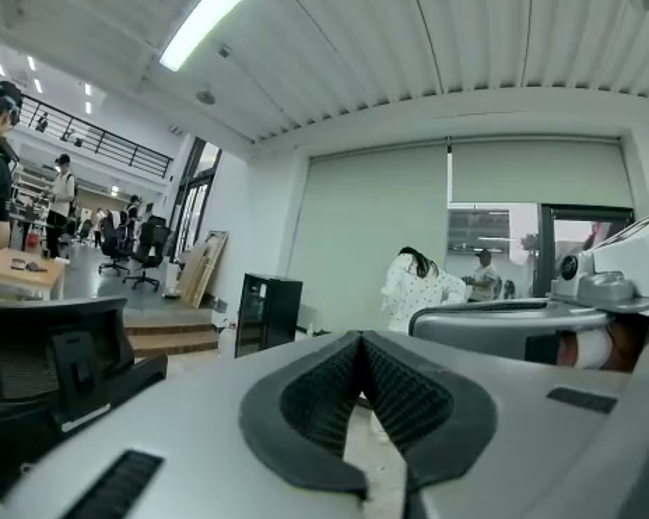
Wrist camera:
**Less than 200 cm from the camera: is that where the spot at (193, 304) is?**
nope

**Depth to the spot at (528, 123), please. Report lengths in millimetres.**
1086

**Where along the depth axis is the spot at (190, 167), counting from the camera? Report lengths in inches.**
220.7

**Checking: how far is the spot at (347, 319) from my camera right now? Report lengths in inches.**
85.1

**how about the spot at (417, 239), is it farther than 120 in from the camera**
nope

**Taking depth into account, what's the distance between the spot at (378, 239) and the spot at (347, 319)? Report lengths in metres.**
0.881

